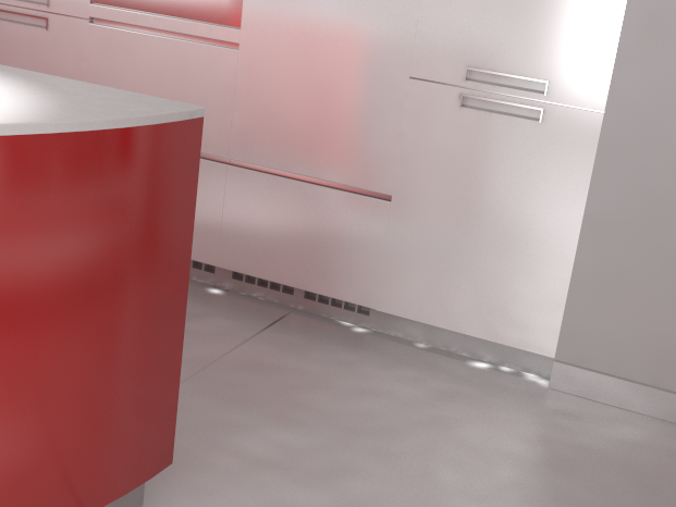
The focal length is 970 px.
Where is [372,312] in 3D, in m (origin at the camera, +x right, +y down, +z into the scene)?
(0.12, 0.20, 3.25)

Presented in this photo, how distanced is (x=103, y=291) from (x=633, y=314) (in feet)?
5.57

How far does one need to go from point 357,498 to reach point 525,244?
3.43 feet

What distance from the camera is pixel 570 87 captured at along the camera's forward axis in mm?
2770

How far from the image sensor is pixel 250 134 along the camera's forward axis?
3220 millimetres

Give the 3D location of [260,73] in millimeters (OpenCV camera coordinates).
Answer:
(-253, -591, 3154)

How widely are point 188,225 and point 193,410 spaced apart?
0.78 m

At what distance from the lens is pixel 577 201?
2.84 metres

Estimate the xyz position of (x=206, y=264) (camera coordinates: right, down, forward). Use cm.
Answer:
(-47, 4, 349)

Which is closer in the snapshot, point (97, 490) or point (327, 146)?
point (97, 490)

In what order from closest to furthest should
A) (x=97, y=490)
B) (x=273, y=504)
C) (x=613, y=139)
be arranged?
(x=97, y=490) < (x=273, y=504) < (x=613, y=139)

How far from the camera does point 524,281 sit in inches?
117

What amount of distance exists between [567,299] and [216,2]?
148 centimetres

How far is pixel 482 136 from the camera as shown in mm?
2907

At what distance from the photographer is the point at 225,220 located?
10.9ft

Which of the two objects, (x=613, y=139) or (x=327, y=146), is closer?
(x=613, y=139)

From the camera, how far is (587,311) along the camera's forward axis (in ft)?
9.53

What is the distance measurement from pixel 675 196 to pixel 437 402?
0.90m

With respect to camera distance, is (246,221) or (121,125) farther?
(246,221)

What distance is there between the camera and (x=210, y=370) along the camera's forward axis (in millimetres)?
2808

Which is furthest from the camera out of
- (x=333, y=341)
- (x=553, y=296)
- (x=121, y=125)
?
(x=333, y=341)

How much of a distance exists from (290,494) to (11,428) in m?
0.75

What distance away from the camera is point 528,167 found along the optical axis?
113 inches
